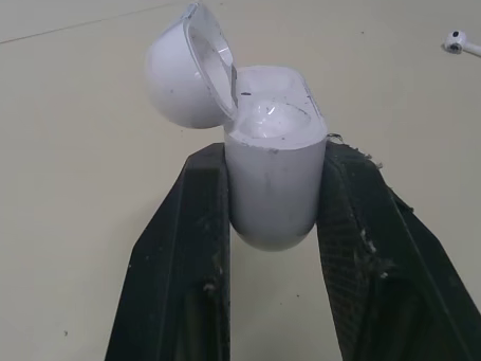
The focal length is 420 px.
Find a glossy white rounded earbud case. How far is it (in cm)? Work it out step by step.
Pixel: (263, 105)
Endpoints: (181, 19), (314, 223)
Apparent span = √((314 − 181)² + (223 − 19)²) = 244 px
Real span ≈ 4.8 cm
Depth = focal length × real span ÷ apparent span = 420 × 4.8 ÷ 244 = 8.3 cm
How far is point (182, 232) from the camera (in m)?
0.065
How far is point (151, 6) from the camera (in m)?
0.342
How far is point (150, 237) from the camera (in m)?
0.066
